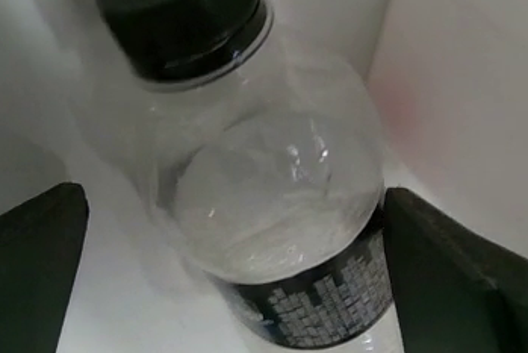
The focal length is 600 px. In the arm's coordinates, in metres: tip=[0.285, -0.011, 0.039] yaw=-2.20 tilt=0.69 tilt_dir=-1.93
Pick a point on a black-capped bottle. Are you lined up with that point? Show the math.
Black-capped bottle: at (279, 203)
Going straight down, the gripper lands at: (230, 198)
Error right in the image ≈ 0.001 m
Error up in the image ≈ 0.013 m
Image right, in the arm's axes = (cos(yaw), sin(yaw)) = (cos(-2.20), sin(-2.20)) = (-0.589, -0.808)
Image up, in the arm's axes = (-sin(yaw), cos(yaw)) = (0.808, -0.589)
Move = error right × image right + error up × image up = 0.001 × (-0.589, -0.808) + 0.013 × (0.808, -0.589) = (0.010, -0.008) m
New position = tip + move = (0.285, -0.011) + (0.010, -0.008) = (0.295, -0.019) m
Distance to move = √(0.010² + (-0.008)²) = 0.013 m
Lined up (within 0.02 m)? 0.013 < 0.02, so yes
